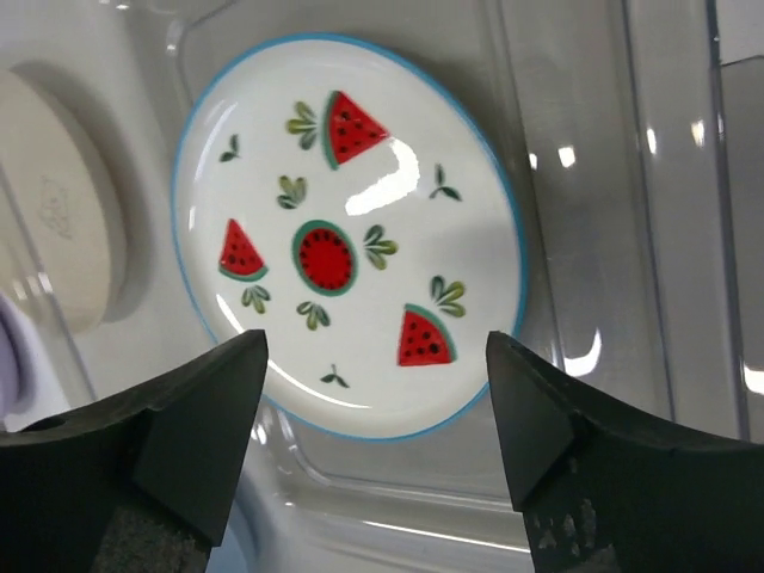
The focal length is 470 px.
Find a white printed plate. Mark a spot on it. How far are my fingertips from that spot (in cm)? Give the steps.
Where the fingertips would meet: pixel (374, 343), depth ≈ 14.9 cm
White printed plate: pixel (346, 223), depth ≈ 23.5 cm
Ahead = object depth − fingertip depth = 23.5 − 14.9 = 8.6 cm
Right of the fingertips ≈ -1.7 cm
Down from the fingertips ≈ -4.9 cm
Distance = √(ahead² + right² + down²) = √(8.6² + (-1.7)² + (-4.9)²) = 10.0 cm
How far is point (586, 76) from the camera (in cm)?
17.8
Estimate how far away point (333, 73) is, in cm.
20.9
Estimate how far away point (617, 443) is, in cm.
6.4
